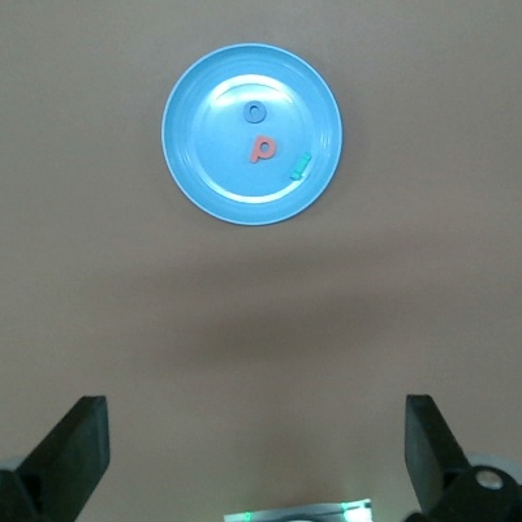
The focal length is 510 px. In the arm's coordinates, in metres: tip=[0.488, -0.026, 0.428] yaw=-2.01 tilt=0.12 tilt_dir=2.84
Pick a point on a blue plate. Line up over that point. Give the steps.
Blue plate: pixel (250, 121)
Where the gripper would land: (275, 194)
Offset right in the picture ≈ -0.027 m
Offset up in the picture ≈ 0.083 m
Picture right, in the arm's axes = (cos(yaw), sin(yaw)) = (cos(-2.01), sin(-2.01)) = (-0.425, -0.905)
Picture up, in the arm's axes = (-sin(yaw), cos(yaw)) = (0.905, -0.425)
Move = offset right × picture right + offset up × picture up = -0.027 × (-0.425, -0.905) + 0.083 × (0.905, -0.425) = (0.087, -0.011) m
New position = tip + move = (0.488, -0.026) + (0.087, -0.011) = (0.575, -0.037) m
Length of the move = √(0.087² + (-0.011)²) = 0.088 m
Lined up before moving (within 0.02 m)? 0.088 ≥ 0.02, so no
